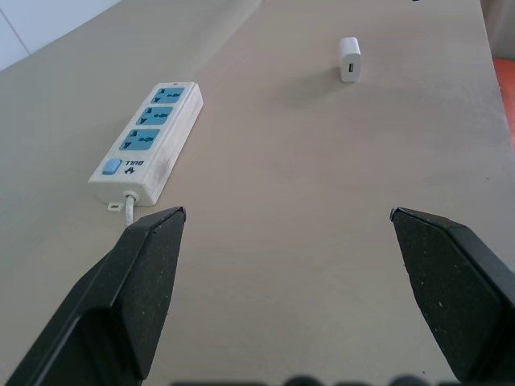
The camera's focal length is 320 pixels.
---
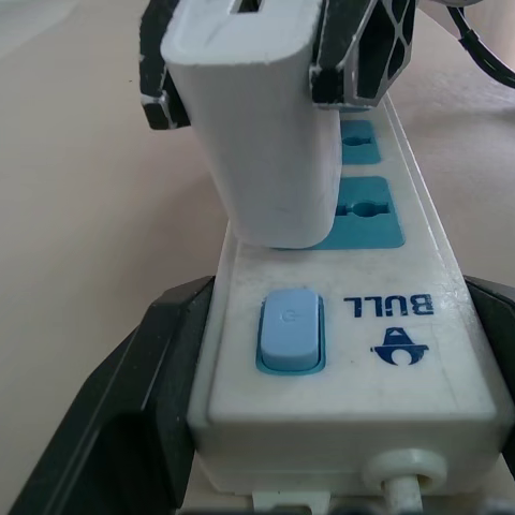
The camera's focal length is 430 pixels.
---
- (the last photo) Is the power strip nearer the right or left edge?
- right
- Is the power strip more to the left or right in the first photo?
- left
